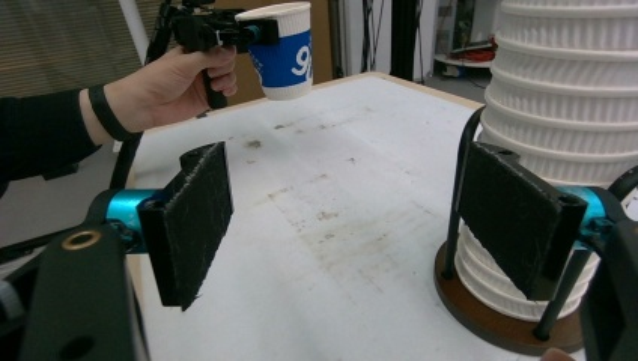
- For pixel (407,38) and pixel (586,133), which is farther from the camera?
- pixel (407,38)
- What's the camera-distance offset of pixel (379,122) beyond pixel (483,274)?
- 12.3in
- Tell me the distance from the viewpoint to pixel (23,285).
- 2.4in
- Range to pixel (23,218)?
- 64.2in
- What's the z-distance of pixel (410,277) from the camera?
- 10.1in
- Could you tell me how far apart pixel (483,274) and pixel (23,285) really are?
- 8.7in
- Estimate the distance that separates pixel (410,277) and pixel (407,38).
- 57.2in
